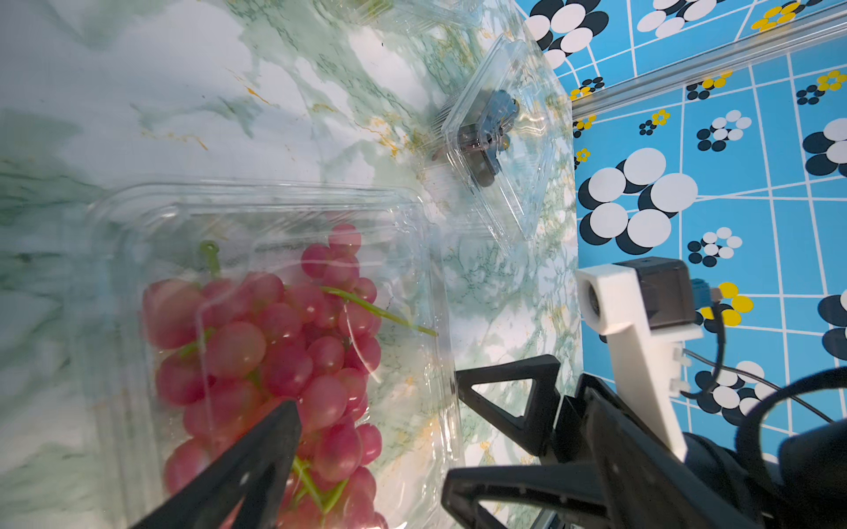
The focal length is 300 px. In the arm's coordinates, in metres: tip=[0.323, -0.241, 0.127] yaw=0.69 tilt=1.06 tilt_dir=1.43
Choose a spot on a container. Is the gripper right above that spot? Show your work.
Container: at (404, 23)
Where the gripper would land: (274, 369)
Error right in the picture ≈ 0.083 m
Error up in the picture ≈ 0.261 m
Picture right, in the arm's axes = (cos(yaw), sin(yaw)) = (cos(0.69), sin(0.69)) = (0.771, 0.637)
Picture up, in the arm's axes = (-sin(yaw), cos(yaw)) = (-0.637, 0.771)
Move = error right × picture right + error up × picture up = 0.083 × (0.771, 0.637) + 0.261 × (-0.637, 0.771) = (-0.102, 0.254) m
Goal = tip + move = (0.323, -0.241) + (-0.102, 0.254) = (0.221, 0.013) m
Length of the move = √((-0.102)² + 0.254²) = 0.274 m
Lined up (within 0.02 m)? 0.274 ≥ 0.02, so no
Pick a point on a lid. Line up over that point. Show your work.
Lid: at (498, 131)
Where the gripper would land: (274, 369)
Error right in the picture ≈ 0.155 m
Error up in the picture ≈ 0.178 m
Picture right, in the arm's axes = (cos(yaw), sin(yaw)) = (cos(0.69), sin(0.69)) = (0.771, 0.637)
Picture up, in the arm's axes = (-sin(yaw), cos(yaw)) = (-0.637, 0.771)
Move = error right × picture right + error up × picture up = 0.155 × (0.771, 0.637) + 0.178 × (-0.637, 0.771) = (0.006, 0.236) m
Goal = tip + move = (0.323, -0.241) + (0.006, 0.236) = (0.329, -0.005) m
Length of the move = √(0.006² + 0.236²) = 0.236 m
Lined up to begin with (within 0.02 m)? 0.236 ≥ 0.02, so no
